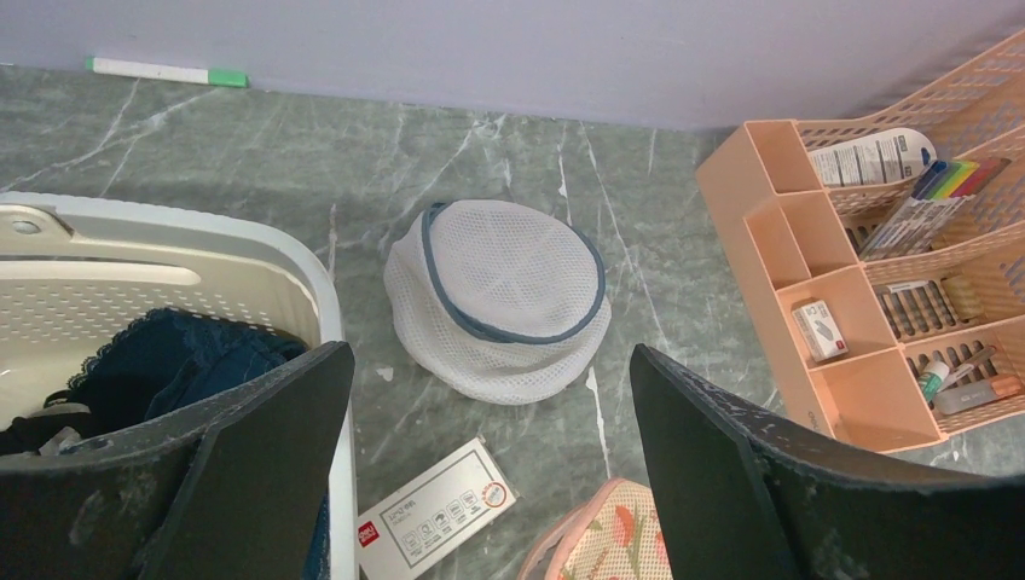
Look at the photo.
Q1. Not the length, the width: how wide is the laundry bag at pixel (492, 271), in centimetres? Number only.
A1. 18.8

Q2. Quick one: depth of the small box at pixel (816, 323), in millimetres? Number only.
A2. 501

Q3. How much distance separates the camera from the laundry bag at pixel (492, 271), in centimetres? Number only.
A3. 43.6

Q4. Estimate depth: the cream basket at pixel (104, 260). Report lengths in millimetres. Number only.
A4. 254

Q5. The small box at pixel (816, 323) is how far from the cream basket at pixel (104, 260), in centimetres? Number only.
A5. 55.6

